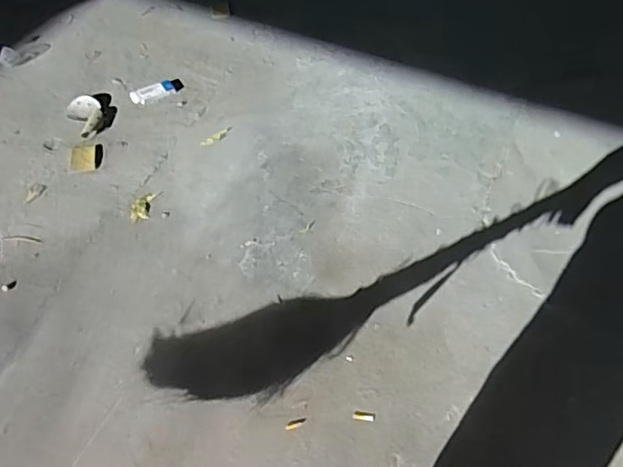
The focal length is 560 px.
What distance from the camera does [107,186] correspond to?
5.593ft

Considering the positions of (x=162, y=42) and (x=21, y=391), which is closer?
(x=21, y=391)

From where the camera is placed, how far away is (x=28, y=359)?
1.367 meters

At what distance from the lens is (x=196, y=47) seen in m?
2.097

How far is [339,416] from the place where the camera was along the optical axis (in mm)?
1342

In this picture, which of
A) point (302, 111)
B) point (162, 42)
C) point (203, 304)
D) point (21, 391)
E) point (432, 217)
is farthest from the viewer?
point (162, 42)

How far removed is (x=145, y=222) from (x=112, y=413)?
547mm

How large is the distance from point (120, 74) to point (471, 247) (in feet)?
4.397

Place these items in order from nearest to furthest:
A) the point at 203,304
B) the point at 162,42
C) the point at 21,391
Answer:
the point at 21,391 → the point at 203,304 → the point at 162,42

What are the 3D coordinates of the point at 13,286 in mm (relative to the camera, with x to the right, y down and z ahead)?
(-778, 135, 1493)

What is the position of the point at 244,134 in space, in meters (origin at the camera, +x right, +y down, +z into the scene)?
(-0.221, -0.327, 1.829)

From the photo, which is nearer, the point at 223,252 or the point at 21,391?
the point at 21,391

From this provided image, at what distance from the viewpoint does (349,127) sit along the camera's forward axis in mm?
1863

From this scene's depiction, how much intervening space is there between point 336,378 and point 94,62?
4.642 ft

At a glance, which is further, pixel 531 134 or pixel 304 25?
pixel 304 25

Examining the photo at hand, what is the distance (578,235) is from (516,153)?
0.336m

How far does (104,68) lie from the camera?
197.9cm

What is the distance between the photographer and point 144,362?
1393mm

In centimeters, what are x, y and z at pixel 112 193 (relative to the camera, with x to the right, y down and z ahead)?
(-59.6, -12.2, 169.0)

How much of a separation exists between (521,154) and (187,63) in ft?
4.040

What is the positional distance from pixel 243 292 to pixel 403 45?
1.153 metres

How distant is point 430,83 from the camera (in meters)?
1.953

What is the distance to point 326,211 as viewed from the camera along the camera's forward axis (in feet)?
5.528
